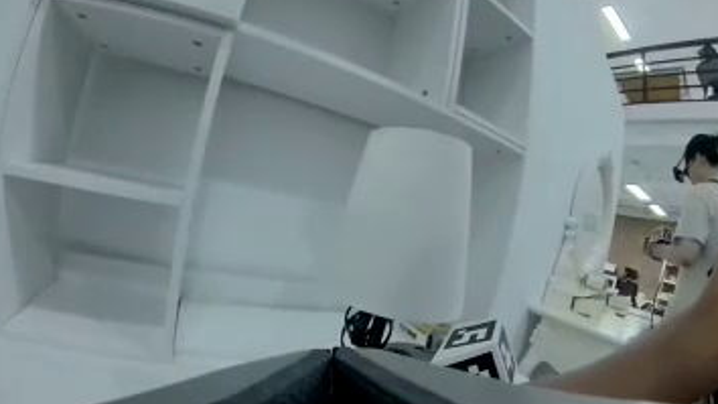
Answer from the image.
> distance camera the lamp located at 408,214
0.274 m.
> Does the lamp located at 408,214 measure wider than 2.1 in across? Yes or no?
yes
